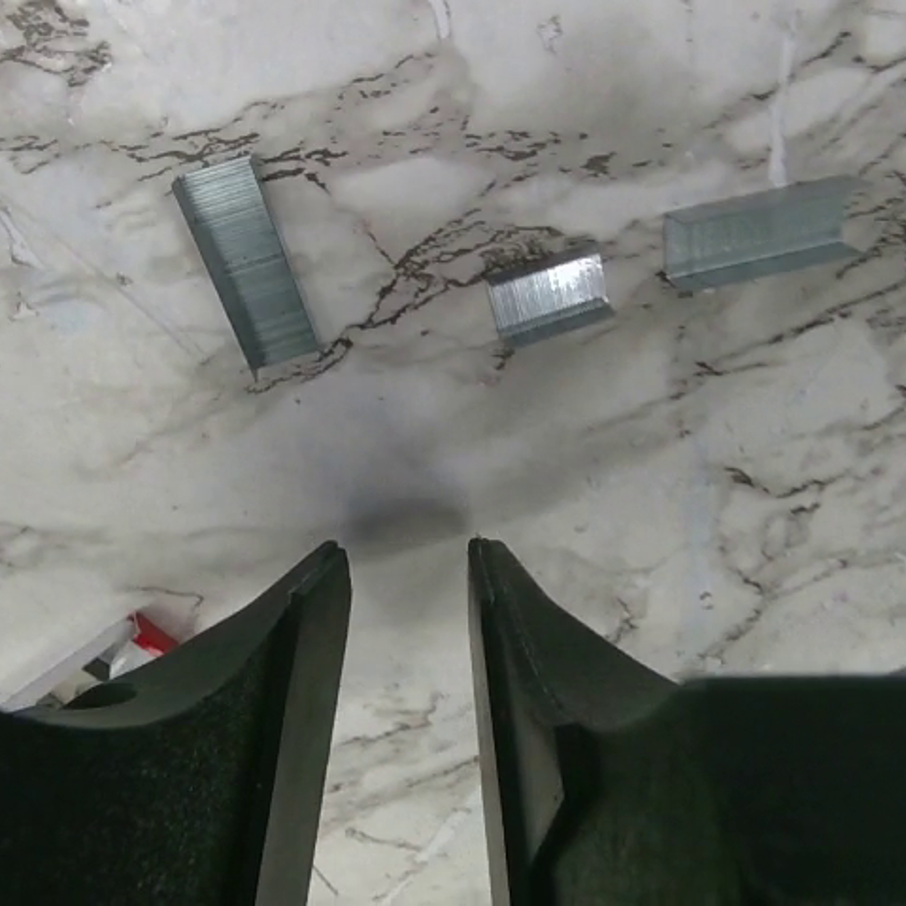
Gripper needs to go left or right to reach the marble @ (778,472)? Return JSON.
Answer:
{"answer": "right"}
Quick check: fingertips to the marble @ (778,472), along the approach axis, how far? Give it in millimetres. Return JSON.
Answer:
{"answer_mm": 22}
